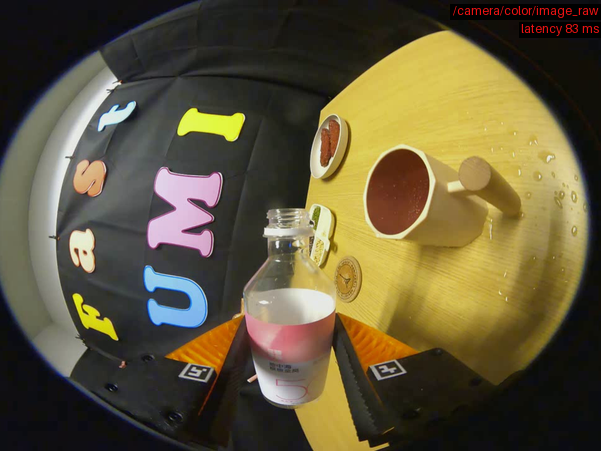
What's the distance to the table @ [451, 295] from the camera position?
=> 16 cm
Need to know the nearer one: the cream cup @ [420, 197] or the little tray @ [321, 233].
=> the cream cup
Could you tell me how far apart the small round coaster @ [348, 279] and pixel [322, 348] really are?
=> 26 cm
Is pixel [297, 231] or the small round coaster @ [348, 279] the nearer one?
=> pixel [297, 231]
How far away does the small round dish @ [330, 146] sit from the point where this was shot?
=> 56 cm
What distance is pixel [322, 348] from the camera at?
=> 11 cm
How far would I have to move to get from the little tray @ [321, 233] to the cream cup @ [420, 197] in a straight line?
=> 31 cm
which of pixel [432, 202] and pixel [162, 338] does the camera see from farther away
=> pixel [162, 338]
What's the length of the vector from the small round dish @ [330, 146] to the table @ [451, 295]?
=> 54 cm
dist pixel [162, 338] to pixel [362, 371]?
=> 101 cm
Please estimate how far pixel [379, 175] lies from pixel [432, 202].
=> 7 cm
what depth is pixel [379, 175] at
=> 18 cm
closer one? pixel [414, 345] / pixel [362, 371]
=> pixel [362, 371]
